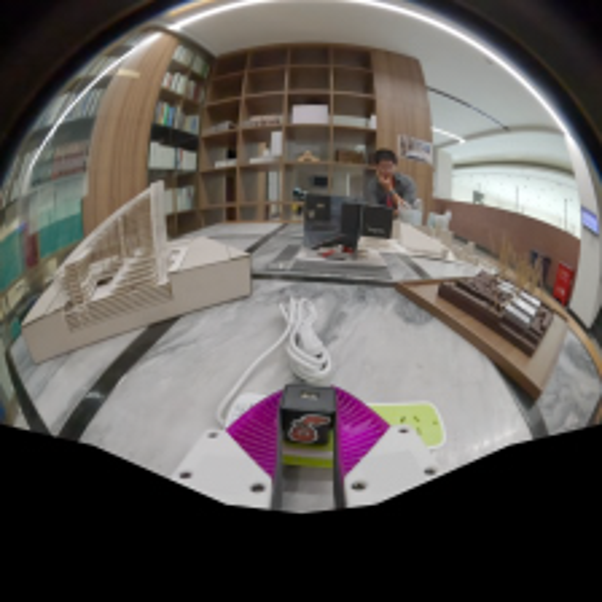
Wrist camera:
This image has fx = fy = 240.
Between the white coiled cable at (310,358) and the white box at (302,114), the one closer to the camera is the white coiled cable.
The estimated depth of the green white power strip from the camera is 17.9 cm.
